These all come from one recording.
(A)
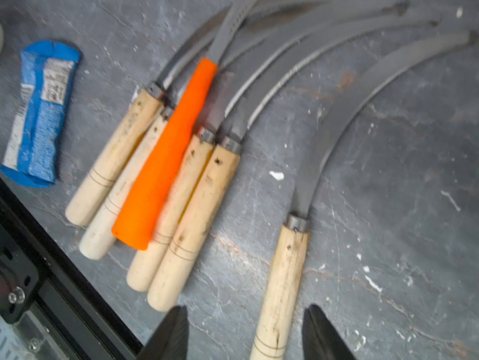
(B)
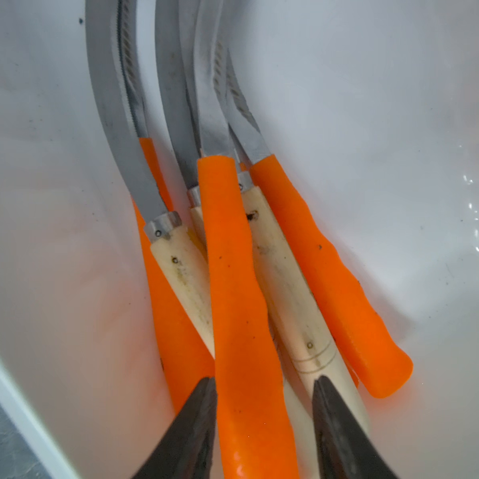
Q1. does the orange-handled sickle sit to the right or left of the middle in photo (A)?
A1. left

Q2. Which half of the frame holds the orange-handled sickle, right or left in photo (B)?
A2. right

